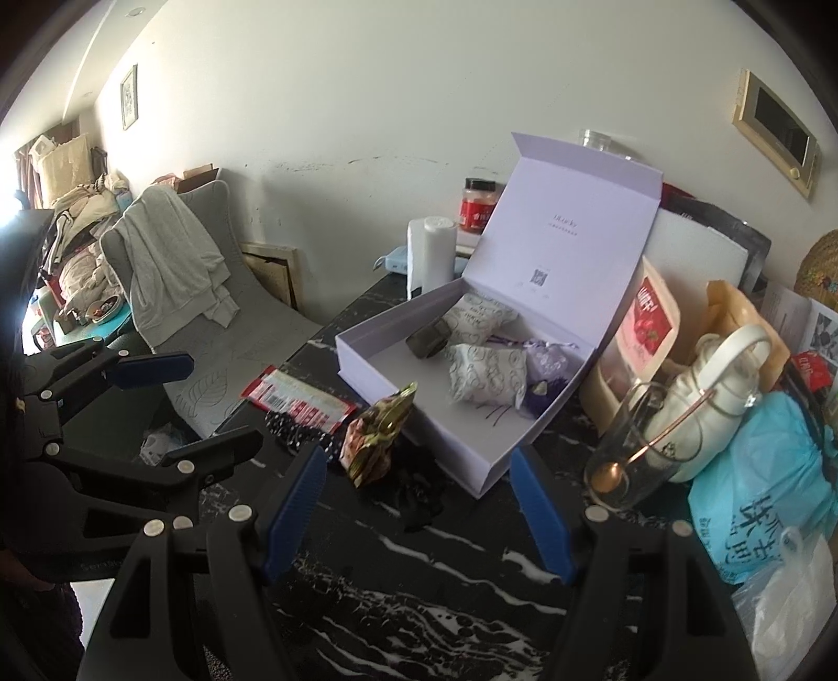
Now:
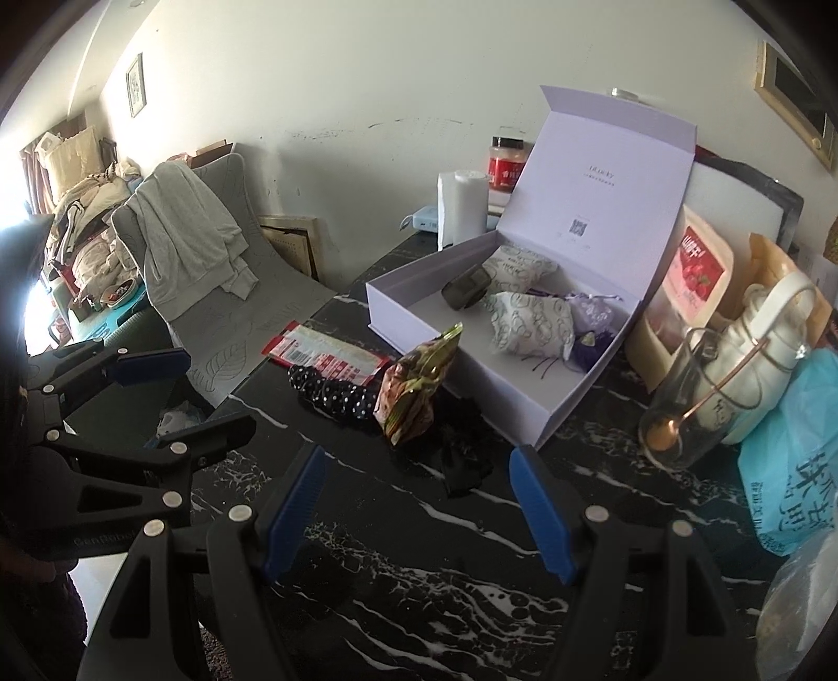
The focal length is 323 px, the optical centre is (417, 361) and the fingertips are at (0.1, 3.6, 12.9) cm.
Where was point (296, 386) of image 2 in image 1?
[273, 431]
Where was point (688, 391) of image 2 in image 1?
[636, 436]
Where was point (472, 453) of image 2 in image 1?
[424, 496]
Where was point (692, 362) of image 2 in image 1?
[637, 412]
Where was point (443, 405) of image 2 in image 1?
[402, 451]
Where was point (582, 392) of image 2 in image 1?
[532, 438]
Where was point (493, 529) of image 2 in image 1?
[442, 560]
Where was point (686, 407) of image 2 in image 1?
[634, 450]
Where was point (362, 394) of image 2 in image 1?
[330, 441]
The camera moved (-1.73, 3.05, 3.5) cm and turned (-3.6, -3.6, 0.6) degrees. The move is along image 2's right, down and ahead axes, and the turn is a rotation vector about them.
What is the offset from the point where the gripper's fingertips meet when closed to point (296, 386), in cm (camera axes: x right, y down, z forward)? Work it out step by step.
Same point in image 1: (273, 431)
Lens distortion: too large to triangulate
Estimated depth ≈ 27.8 cm
Right of the camera ≈ -11.0 cm
Down from the camera ≈ 2.2 cm
Offset = (right, down, depth) - fingertips = (-11.0, 2.2, 27.8) - (0.1, 3.6, 12.9) = (-11.1, -1.4, 14.9) cm
Between the fingers? no
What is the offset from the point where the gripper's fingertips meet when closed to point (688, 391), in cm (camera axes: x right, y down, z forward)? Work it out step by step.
Same point in image 1: (636, 436)
Lens distortion: too large to triangulate
Estimated depth ≈ 17.5 cm
Right of the camera ≈ 20.0 cm
Down from the camera ≈ 2.2 cm
Offset = (right, down, depth) - fingertips = (20.0, 2.2, 17.5) - (0.1, 3.6, 12.9) = (19.9, -1.4, 4.6) cm
Between the fingers? no
